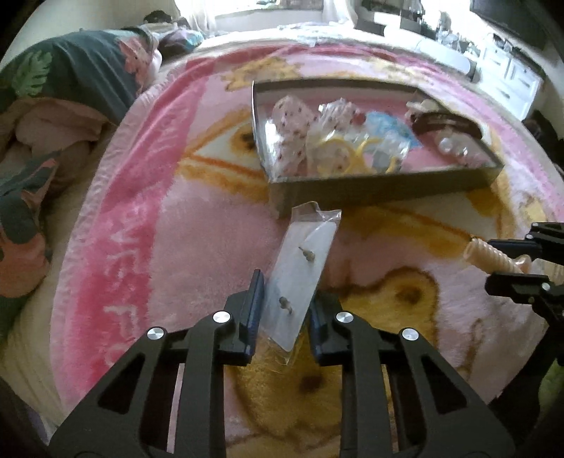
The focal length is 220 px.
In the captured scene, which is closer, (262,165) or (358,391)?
(358,391)

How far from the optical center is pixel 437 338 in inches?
4.12

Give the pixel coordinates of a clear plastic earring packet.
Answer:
[303,261]

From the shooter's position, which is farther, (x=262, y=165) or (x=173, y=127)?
(x=173, y=127)

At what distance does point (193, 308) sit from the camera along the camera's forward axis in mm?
137

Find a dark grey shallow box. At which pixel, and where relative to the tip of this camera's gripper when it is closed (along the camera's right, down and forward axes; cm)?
[388,185], offset (8.4, -6.6, 2.5)

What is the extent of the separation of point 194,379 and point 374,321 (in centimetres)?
11.4

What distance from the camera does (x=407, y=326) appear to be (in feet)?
0.378

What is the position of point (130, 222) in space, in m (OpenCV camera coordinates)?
(-0.160, -0.002, 0.189)

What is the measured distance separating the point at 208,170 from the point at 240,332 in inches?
7.40

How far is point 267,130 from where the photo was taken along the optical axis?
0.799ft

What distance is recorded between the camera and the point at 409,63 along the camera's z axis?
50.8cm

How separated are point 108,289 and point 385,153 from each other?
0.942 feet

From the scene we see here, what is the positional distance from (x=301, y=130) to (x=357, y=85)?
0.637ft

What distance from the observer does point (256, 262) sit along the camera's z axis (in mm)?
153

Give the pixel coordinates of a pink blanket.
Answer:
(212, 229)

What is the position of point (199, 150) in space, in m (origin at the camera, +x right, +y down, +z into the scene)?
(-0.102, -0.093, 0.246)

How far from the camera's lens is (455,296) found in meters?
0.118

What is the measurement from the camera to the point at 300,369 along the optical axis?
10.7 centimetres

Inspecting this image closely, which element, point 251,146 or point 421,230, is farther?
point 251,146
